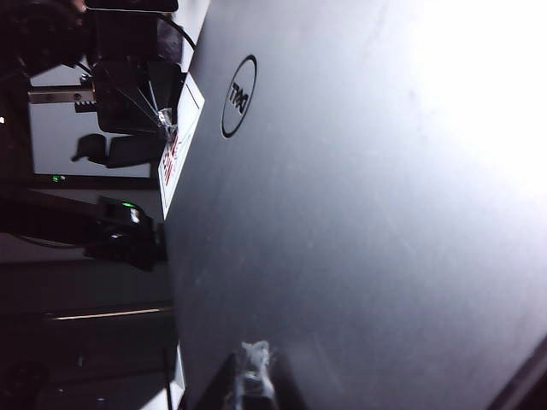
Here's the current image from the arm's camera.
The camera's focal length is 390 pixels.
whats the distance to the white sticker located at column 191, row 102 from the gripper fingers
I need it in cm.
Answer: approx. 22.9 cm
